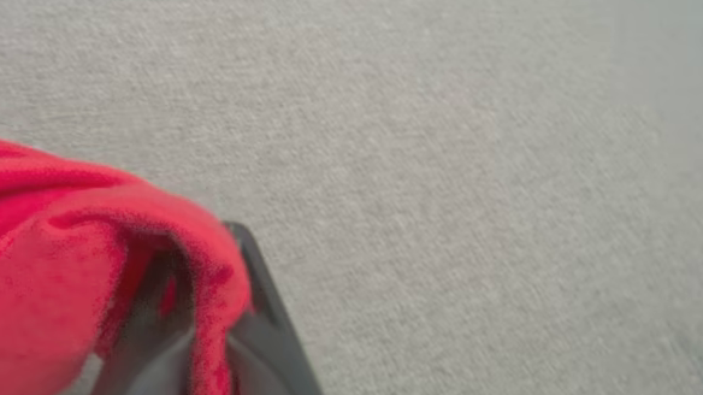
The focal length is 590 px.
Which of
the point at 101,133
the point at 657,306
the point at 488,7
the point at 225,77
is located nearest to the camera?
the point at 101,133

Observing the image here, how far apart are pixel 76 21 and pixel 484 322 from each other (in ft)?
0.65

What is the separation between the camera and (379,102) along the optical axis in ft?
0.90

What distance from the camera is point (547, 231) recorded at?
0.28 meters

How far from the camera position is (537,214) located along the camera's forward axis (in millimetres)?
278

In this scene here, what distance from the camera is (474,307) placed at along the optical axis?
0.23 m

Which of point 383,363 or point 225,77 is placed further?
point 225,77

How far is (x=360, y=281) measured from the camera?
213 millimetres

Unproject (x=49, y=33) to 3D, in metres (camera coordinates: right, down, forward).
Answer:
(-0.117, -0.066, 0.211)

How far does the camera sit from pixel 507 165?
0.29 metres

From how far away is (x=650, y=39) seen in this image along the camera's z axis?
1.470 feet

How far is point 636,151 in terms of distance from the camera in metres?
0.35

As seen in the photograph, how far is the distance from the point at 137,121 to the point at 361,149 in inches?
3.65

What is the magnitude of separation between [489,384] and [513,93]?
16.2 cm

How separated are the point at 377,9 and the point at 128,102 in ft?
0.53

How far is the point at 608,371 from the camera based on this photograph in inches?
9.81

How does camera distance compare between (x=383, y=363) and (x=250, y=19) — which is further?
(x=250, y=19)

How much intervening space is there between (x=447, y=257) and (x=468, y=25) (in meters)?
0.17

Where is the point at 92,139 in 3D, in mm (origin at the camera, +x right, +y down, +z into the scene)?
(-89, -21, 191)

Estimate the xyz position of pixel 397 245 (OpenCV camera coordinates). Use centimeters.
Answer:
(1.6, 1.8, 23.0)

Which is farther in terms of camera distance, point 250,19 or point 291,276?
point 250,19

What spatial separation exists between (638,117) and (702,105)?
7.4 cm

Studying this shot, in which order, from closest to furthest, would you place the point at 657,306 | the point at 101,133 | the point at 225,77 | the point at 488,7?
the point at 101,133 → the point at 225,77 → the point at 657,306 → the point at 488,7
